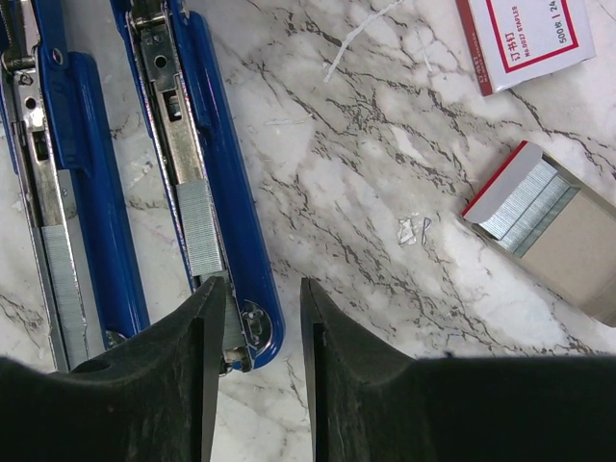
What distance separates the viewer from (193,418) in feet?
0.282

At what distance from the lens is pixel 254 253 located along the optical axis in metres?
0.179

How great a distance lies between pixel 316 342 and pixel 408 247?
0.340ft

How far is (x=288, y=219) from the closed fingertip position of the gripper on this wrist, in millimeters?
43

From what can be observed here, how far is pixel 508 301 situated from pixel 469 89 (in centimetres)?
9.3

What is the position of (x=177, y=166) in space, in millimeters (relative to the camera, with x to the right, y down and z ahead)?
(-48, -24, 152)

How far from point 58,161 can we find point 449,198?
158mm

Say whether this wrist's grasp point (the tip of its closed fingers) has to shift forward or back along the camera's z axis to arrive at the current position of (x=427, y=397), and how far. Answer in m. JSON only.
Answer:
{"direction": "back", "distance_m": 0.116}

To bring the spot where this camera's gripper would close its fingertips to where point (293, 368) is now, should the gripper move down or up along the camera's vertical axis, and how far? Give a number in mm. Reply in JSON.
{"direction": "down", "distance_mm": 44}

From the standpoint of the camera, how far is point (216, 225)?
15.3 cm

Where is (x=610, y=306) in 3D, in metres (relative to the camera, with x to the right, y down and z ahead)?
(0.128, 0.032, 0.185)

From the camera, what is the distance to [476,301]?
19.0 centimetres

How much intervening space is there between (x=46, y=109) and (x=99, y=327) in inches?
3.48

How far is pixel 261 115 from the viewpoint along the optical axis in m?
0.175

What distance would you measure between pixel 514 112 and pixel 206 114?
124mm

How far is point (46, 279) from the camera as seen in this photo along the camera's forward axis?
0.513 ft

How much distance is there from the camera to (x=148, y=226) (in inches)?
7.19

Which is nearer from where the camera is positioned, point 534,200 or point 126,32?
point 126,32

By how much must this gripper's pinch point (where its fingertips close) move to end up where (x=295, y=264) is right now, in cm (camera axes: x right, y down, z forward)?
(1.0, -0.5, 3.8)

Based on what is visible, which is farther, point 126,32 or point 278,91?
point 278,91

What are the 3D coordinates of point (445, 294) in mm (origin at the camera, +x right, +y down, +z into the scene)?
(60, 28, 189)

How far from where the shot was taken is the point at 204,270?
15.2 cm

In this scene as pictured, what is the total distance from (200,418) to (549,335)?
165 millimetres

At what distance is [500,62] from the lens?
162 mm

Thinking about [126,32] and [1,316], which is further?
[1,316]
